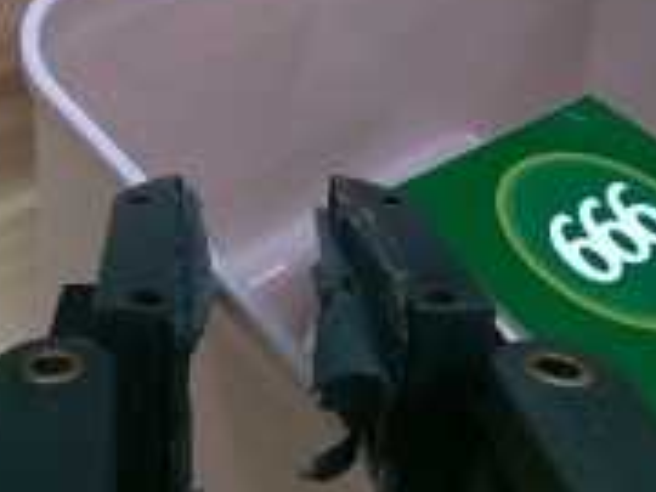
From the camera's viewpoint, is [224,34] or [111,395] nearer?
[111,395]

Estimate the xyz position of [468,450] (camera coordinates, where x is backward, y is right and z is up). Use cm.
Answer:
(-8.0, 1.3, -2.0)

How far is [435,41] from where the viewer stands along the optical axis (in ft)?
0.833

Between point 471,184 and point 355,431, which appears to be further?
point 471,184

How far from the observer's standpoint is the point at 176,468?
7.6 centimetres

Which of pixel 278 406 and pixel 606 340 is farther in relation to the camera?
pixel 606 340

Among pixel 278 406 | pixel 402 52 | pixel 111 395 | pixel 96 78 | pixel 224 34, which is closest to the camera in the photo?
pixel 111 395

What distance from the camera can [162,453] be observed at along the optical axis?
7.5cm

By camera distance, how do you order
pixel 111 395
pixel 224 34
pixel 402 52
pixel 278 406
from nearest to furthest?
1. pixel 111 395
2. pixel 278 406
3. pixel 224 34
4. pixel 402 52

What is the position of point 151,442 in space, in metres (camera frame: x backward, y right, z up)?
(-0.074, -0.017, -0.019)

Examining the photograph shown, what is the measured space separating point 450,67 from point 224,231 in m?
0.096

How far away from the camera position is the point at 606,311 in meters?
0.187

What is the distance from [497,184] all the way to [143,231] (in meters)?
0.135

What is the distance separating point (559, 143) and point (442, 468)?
0.508 feet

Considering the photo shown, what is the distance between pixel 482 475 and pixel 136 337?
0.113ft

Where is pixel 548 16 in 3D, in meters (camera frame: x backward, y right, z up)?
(-0.281, 0.073, 0.078)

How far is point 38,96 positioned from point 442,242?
0.196ft

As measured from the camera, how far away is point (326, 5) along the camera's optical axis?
8.00 inches

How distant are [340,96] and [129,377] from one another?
17.3cm

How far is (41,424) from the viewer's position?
6.0 cm

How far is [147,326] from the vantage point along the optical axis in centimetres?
7.3

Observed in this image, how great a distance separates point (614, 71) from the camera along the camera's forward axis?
0.289m

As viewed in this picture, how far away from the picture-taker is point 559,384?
73mm
